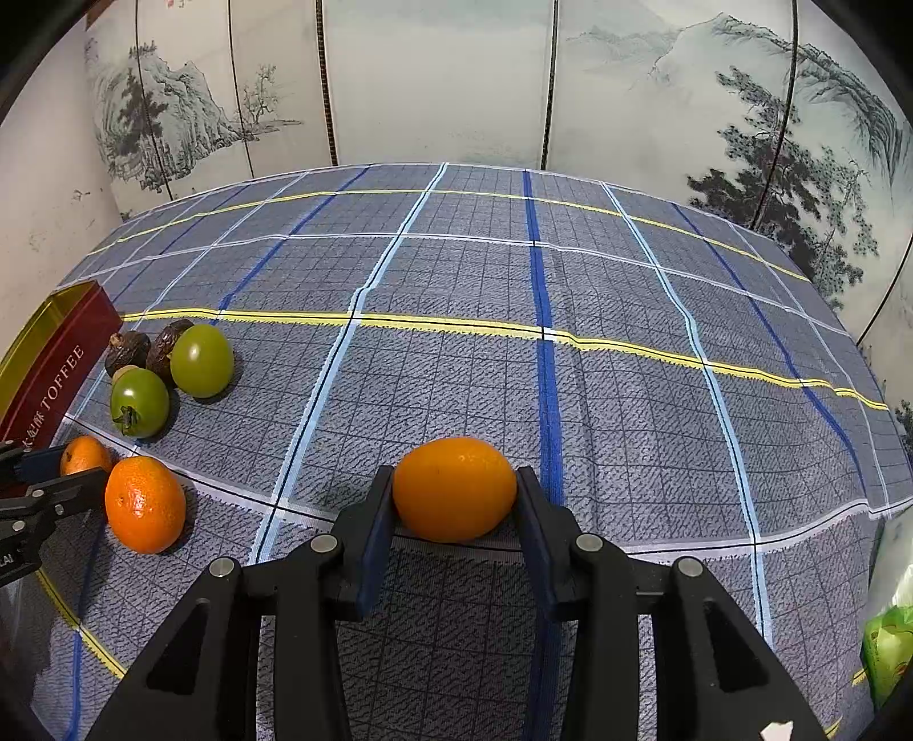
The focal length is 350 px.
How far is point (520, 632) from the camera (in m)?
0.090
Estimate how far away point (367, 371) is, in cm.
16.3
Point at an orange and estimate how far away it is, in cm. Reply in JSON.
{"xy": [455, 487], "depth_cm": 9.6}
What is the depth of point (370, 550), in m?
0.075
